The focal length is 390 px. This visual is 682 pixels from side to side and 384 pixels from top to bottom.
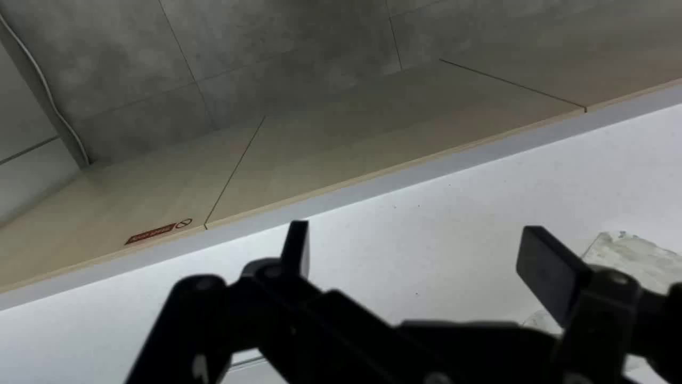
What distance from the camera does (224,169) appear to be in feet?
2.344

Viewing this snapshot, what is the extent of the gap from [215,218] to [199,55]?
84.2 centimetres

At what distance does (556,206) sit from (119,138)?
1.277m

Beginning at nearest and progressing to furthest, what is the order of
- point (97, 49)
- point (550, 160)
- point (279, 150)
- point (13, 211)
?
point (550, 160)
point (279, 150)
point (13, 211)
point (97, 49)

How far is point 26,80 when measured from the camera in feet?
3.640

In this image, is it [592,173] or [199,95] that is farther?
[199,95]

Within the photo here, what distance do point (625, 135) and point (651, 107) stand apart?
0.116 ft

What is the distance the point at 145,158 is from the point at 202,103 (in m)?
0.247

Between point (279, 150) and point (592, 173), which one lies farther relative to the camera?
point (279, 150)

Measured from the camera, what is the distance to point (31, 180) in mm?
1003

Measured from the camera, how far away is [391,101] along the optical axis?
779mm

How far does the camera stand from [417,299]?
444 mm

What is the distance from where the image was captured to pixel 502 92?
1.973ft

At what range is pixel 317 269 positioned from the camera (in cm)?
41.9

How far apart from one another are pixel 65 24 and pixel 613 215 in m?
1.383

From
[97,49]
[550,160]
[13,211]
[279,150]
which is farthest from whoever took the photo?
[97,49]

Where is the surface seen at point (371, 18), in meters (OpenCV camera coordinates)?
(0.081, -0.510, 1.141)

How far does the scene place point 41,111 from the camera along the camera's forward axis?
112.7cm

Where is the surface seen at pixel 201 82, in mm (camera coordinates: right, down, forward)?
(-434, -338, 1194)

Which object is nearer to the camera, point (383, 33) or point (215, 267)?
point (215, 267)

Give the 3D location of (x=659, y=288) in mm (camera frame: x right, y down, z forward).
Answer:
(342, 103, 423)

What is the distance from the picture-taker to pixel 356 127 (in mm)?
684

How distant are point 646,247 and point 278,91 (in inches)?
40.40
